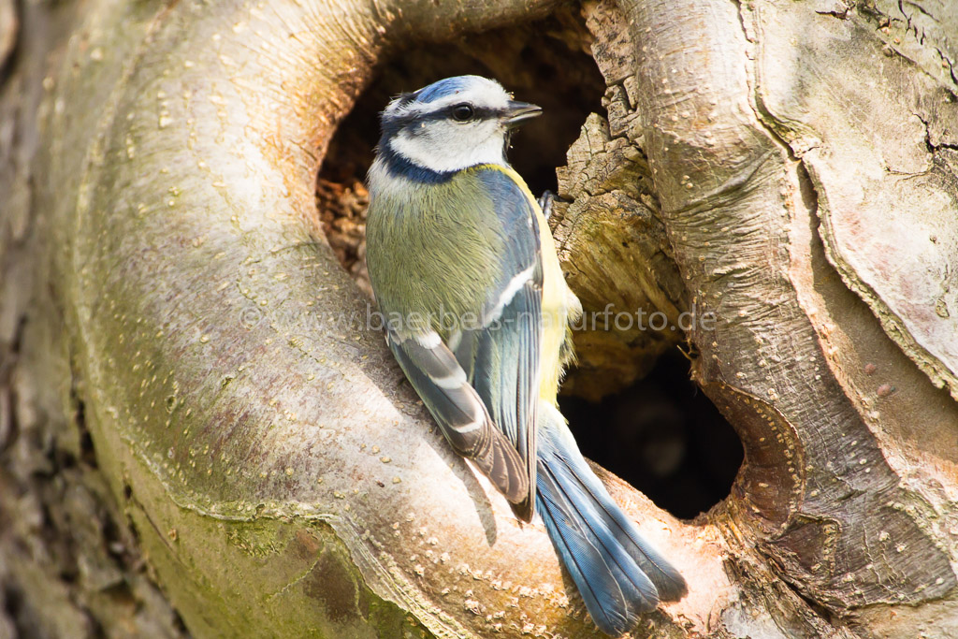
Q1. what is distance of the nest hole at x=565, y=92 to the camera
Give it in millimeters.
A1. Around 152 millimeters.

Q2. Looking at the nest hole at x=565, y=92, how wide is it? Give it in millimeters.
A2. 54 millimeters wide.

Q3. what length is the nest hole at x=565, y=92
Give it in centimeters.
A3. It measures roughly 9.8 centimeters.

